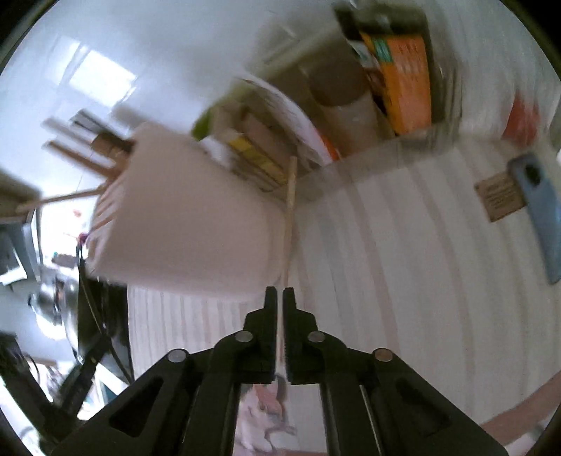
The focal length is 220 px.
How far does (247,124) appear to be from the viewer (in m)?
0.211

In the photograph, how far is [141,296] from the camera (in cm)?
44.7

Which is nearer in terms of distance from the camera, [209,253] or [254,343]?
[254,343]

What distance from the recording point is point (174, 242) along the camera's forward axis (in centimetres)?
15.5

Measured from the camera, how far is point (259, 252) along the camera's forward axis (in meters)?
0.232

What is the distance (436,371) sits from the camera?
0.475 feet

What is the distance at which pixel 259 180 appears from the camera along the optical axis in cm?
24.5

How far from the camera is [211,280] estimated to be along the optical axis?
0.663ft

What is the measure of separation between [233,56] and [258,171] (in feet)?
0.539

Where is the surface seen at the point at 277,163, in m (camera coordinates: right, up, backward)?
(-0.002, 0.084, -0.234)

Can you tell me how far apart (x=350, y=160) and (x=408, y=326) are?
0.186 metres

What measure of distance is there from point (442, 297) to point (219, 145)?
0.269 metres

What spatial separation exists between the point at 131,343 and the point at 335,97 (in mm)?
684

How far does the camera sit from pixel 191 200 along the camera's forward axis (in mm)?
159

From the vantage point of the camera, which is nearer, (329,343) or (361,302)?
(329,343)

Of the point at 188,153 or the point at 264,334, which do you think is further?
the point at 188,153

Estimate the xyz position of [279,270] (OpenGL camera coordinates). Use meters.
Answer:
(0.000, -0.040, -0.264)
